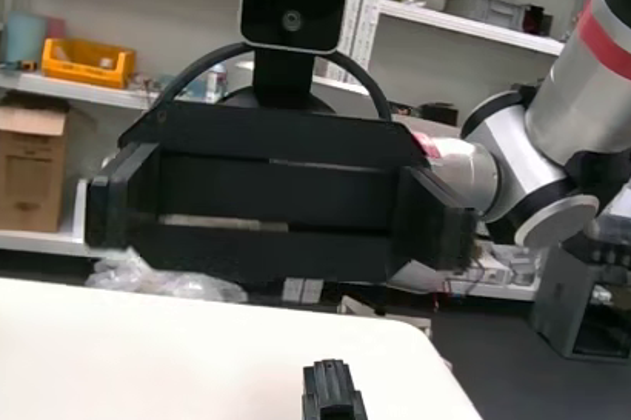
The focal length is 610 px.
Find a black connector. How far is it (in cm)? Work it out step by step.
Position in the image: (334, 417)
Edge pixels: (303, 414), (363, 408)
Span in pixels = sqrt((363 - 303)^2 + (414 - 408)^2) = 60 px
Actual span: about 1.2 cm
Distance from the camera = focal length * actual span / span in pixels = 610 * 1.2 / 60 = 12.2 cm
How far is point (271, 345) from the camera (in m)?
0.904
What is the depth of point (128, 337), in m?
0.832
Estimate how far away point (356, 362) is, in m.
0.906
